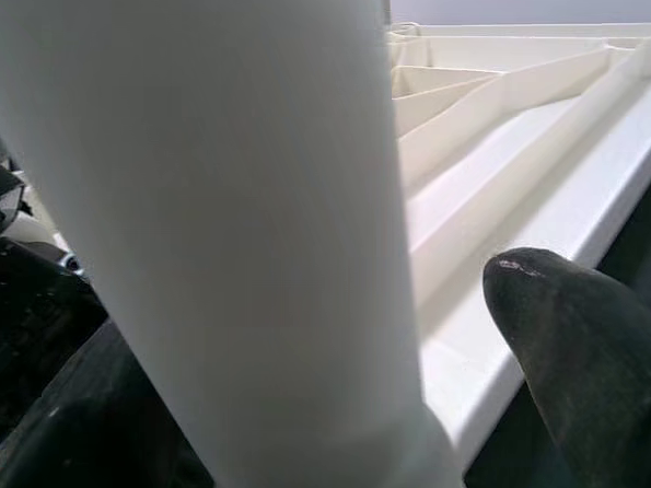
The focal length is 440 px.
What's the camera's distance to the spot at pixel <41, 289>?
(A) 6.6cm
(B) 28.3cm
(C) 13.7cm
(C) 13.7cm
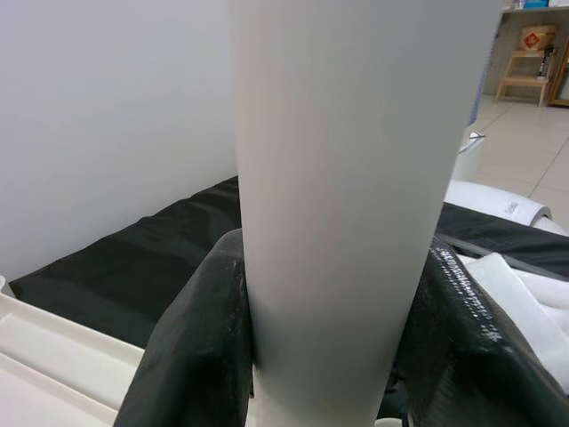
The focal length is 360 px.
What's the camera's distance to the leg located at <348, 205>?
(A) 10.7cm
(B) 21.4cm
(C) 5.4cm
(C) 5.4cm
